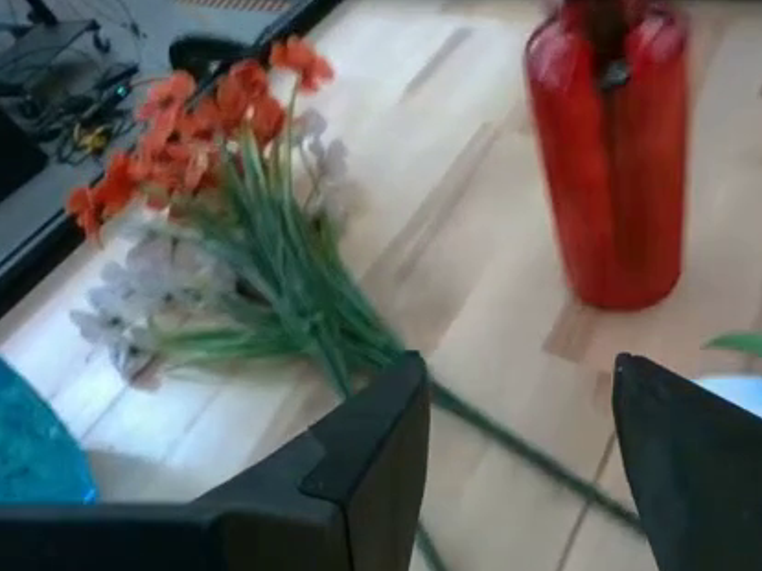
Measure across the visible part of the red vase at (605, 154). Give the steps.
Physical size ≈ 4.9 cm
Endpoints: (542, 156), (686, 152)
Size in the image = sqrt((686 - 542)^2 + (156 - 152)^2) = 144 px
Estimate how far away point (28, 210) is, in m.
2.089
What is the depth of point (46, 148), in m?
2.312
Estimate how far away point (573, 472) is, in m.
0.214
